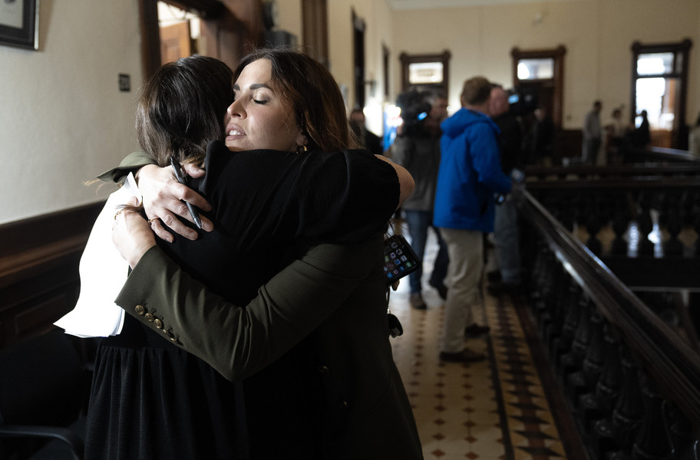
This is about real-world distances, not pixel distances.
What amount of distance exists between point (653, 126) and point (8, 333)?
19.0 meters

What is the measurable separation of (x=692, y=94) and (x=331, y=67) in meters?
13.6

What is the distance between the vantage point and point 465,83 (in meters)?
4.04

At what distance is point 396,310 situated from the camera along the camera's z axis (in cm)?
535

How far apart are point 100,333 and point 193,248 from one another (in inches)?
9.7

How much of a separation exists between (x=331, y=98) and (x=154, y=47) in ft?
8.90

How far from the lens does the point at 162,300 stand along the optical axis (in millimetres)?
1062

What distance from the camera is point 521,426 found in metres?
3.28

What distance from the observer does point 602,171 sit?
9148mm

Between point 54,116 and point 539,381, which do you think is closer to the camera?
point 54,116

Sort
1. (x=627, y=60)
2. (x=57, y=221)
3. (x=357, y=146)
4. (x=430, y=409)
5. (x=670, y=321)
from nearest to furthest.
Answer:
(x=357, y=146) → (x=57, y=221) → (x=430, y=409) → (x=670, y=321) → (x=627, y=60)

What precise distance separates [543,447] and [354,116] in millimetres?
4652

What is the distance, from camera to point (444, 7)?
1802 centimetres

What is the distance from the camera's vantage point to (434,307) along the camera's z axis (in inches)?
212

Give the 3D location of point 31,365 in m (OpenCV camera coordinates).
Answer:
(-1.10, 0.47, 2.18)

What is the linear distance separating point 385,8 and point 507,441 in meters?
14.5

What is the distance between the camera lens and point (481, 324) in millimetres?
4934

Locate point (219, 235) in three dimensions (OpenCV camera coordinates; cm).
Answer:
(-22, 1, 106)

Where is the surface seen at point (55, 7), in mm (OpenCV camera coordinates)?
(-1274, -965, 2740)

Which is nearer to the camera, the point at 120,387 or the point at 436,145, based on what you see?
the point at 120,387

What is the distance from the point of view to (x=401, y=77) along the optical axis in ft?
60.5

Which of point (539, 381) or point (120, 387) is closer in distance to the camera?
point (120, 387)

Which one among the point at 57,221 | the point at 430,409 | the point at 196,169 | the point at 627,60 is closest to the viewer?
the point at 196,169
